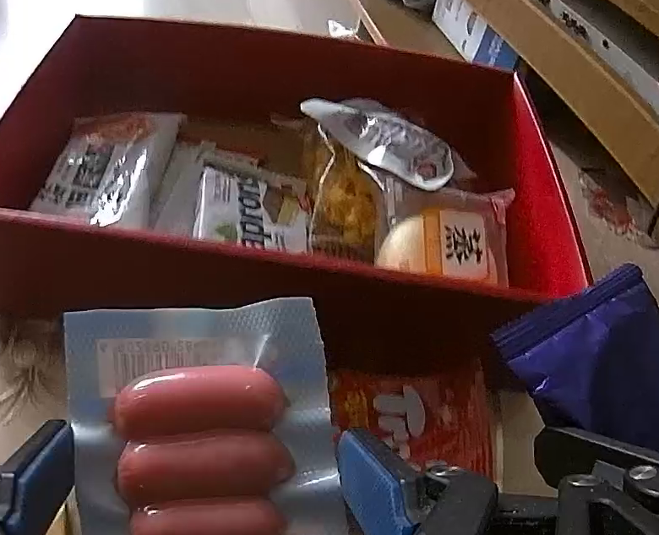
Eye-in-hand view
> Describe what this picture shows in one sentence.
A gripper is by a sealed pack of pink sausages, in front of an open red box holding several packaged snacks, with more packets lying outside it.
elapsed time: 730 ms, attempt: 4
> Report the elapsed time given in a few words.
730 ms
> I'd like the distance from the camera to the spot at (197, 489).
Roughly 5.3 inches.
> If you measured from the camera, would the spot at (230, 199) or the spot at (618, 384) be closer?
The spot at (618, 384).
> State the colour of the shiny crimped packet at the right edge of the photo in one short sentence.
The packet is dark purple-blue.
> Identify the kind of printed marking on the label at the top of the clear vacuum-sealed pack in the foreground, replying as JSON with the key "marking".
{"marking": "barcode"}
